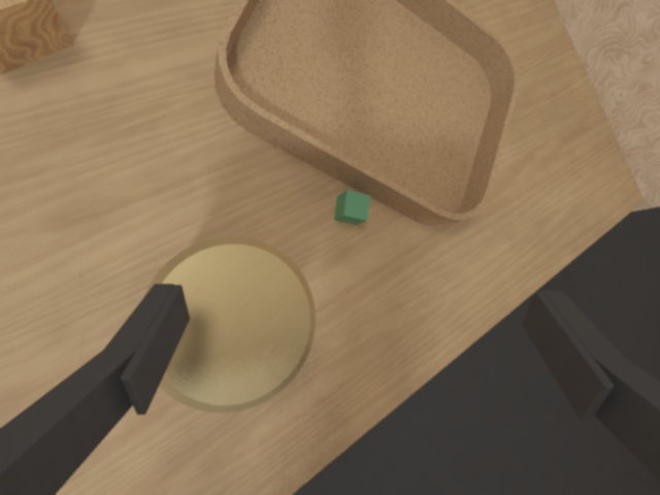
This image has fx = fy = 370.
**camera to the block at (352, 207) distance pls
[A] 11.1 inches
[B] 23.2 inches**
A

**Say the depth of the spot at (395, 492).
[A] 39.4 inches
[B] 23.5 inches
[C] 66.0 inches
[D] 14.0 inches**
A

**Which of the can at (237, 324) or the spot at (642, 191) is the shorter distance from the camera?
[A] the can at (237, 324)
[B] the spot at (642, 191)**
A

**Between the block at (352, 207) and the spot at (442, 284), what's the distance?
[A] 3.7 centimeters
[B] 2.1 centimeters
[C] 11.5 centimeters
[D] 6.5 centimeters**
C

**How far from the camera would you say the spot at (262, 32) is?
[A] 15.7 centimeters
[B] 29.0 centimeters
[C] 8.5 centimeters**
B

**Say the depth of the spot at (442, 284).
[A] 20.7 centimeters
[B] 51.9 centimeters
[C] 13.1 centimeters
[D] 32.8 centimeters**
D

